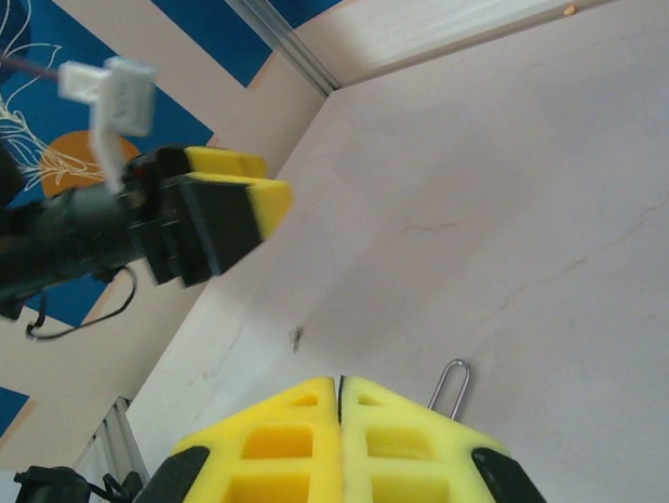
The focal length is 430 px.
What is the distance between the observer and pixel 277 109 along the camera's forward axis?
84.3 centimetres

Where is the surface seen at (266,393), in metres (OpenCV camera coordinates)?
(-0.076, 0.159, 0.476)

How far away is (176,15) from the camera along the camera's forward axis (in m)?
0.719

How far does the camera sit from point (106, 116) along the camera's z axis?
0.240 m

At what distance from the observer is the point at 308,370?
1.478 feet

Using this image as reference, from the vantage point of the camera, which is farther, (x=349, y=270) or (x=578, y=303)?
(x=349, y=270)

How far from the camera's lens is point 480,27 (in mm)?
579

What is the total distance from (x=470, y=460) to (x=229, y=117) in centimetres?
81.3

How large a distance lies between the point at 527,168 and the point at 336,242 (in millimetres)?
242

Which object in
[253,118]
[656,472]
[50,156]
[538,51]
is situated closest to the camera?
[656,472]

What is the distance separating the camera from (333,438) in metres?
0.066

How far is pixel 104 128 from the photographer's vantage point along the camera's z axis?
0.243 metres

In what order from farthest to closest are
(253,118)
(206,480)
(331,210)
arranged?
(253,118) > (331,210) > (206,480)

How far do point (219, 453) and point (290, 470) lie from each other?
0.011 m

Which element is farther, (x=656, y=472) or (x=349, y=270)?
(x=349, y=270)

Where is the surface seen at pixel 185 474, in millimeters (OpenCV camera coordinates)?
(-20, 30, 57)

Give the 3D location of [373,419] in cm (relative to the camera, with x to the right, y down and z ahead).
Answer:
(0.7, 2.8, 7.2)

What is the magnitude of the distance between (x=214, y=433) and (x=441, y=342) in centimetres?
30.9

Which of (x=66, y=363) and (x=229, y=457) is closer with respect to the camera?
(x=229, y=457)

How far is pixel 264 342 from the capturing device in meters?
0.535

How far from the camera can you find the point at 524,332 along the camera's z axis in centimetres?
30.9

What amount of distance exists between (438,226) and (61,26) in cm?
63.9

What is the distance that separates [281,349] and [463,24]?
0.505 metres
